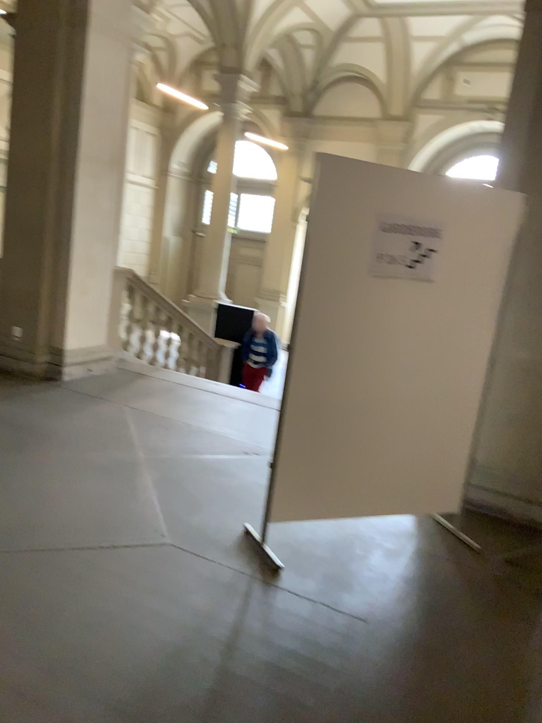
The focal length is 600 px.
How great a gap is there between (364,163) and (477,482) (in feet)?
7.39

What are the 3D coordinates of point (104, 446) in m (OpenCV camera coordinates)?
(-1.16, 0.60, 4.15)

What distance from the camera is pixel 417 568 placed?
307 centimetres

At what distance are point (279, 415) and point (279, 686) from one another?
3.88 feet

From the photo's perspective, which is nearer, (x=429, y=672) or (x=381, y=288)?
(x=429, y=672)

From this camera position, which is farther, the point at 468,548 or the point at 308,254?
the point at 468,548

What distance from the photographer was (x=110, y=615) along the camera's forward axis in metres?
2.37

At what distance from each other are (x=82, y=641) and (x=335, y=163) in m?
2.24

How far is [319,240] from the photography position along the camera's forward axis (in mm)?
2799

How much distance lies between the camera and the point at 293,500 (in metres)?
3.06

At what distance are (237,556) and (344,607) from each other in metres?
0.58

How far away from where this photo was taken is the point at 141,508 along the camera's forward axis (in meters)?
3.30

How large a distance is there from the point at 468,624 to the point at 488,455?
59.0 inches

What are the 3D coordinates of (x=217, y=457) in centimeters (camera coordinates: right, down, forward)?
(-39, 69, 425)

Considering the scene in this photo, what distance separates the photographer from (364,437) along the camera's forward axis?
10.3ft

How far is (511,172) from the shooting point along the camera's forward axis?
3816 mm

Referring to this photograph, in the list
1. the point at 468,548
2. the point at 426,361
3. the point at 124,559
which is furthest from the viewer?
the point at 468,548

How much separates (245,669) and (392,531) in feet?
4.83

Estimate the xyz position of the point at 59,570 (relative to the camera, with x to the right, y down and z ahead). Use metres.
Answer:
(-0.92, 0.92, 2.62)

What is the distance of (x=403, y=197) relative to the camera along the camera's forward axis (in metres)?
2.90

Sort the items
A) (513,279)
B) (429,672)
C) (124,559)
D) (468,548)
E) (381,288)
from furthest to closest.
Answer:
(513,279)
(468,548)
(381,288)
(124,559)
(429,672)

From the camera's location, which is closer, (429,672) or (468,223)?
(429,672)

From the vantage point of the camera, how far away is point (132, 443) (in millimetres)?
4285
